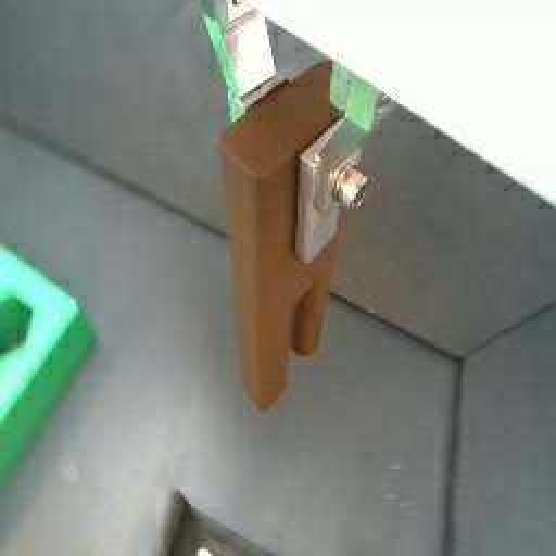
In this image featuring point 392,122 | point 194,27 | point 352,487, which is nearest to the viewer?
point 352,487

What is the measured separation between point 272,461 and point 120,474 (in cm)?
13.4

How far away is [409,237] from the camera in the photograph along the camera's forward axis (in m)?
0.36

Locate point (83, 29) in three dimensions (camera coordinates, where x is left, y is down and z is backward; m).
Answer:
(0.221, -0.219, -0.394)

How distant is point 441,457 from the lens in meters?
0.33

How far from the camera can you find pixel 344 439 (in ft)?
1.07

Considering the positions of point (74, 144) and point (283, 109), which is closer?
point (283, 109)

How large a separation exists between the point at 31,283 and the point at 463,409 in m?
0.42

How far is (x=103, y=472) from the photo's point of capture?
29.3 cm

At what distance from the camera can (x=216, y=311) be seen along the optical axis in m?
0.37

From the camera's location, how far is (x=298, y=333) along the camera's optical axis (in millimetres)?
228

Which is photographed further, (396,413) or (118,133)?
(118,133)

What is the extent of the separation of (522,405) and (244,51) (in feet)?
1.12

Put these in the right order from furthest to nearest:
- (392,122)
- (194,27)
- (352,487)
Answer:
(194,27) → (392,122) → (352,487)

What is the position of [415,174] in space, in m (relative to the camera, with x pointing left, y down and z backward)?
(-0.147, -0.079, -0.343)

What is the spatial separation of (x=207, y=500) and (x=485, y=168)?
1.147ft

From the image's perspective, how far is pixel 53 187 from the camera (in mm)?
411

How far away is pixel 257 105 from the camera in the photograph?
13.7 cm

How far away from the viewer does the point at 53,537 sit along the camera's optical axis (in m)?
0.27

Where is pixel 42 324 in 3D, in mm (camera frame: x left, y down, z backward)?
(197, 30, -289)

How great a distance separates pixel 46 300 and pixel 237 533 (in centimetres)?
22.6

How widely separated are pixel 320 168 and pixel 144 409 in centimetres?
27.1
